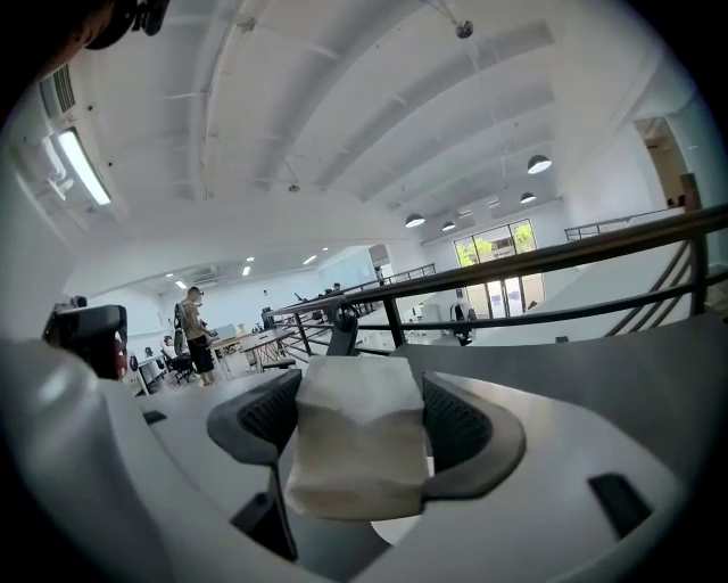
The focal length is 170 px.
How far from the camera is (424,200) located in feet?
18.944

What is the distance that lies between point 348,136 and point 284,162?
1.333 metres

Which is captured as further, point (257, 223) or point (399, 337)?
point (257, 223)

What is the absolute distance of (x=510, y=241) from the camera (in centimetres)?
537.0

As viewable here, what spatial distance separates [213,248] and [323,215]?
2699 millimetres

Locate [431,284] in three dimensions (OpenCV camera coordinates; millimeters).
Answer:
(271, -26, 657)

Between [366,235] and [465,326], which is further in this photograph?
[366,235]

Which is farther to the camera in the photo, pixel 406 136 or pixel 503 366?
pixel 406 136

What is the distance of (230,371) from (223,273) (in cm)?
440.7

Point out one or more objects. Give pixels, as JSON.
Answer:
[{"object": "folded white tissue", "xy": [355, 444]}]

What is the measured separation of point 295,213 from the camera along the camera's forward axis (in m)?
3.775

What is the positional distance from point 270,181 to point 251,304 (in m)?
4.882

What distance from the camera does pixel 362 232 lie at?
5.026 meters

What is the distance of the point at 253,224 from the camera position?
3158 mm

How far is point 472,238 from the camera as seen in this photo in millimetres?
6244

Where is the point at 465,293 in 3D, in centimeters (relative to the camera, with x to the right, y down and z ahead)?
(493.5, 12.8, 761.4)

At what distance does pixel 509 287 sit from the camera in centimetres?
647.9

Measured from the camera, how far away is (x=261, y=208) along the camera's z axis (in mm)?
3267
